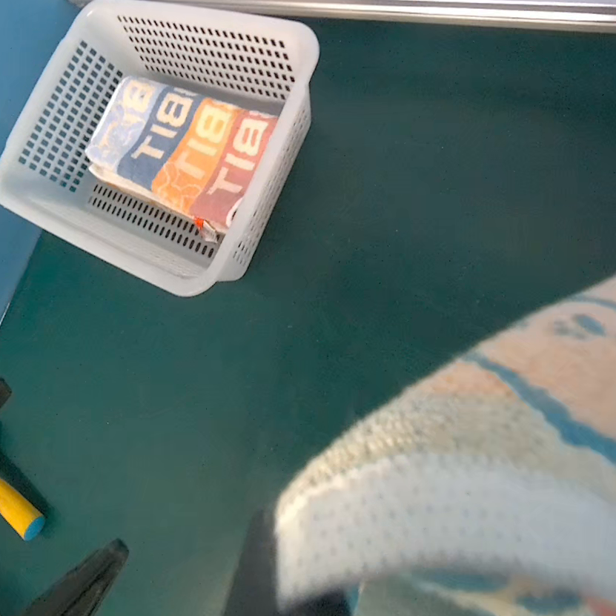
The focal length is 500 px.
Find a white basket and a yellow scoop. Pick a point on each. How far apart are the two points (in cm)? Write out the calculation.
White basket: at (247, 58), depth ≈ 53.7 cm
Yellow scoop: at (10, 503), depth ≈ 53.7 cm
Offset in the image plane ≈ 51.6 cm
Depth offset = 53.7 − 53.7 = 0.0 cm
Total distance = √(offset in the image plane² + depth offset²) = √(51.6² + 0.0²) = 51.6 cm
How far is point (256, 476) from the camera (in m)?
0.464
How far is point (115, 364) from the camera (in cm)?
56.6
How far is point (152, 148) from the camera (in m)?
0.579
